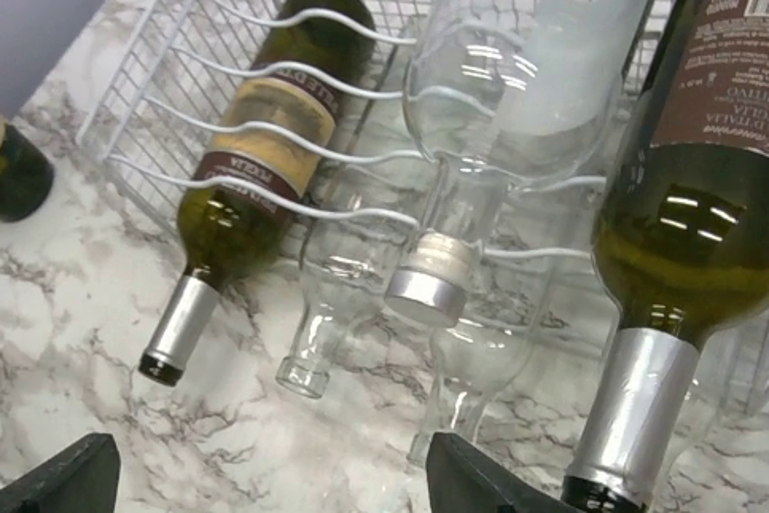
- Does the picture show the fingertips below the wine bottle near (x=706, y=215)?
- Yes.
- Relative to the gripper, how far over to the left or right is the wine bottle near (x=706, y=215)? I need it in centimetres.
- Close to 14.4 centimetres to the right.
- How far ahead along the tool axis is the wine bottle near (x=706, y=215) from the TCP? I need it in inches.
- Roughly 4.2 inches ahead of the tips.
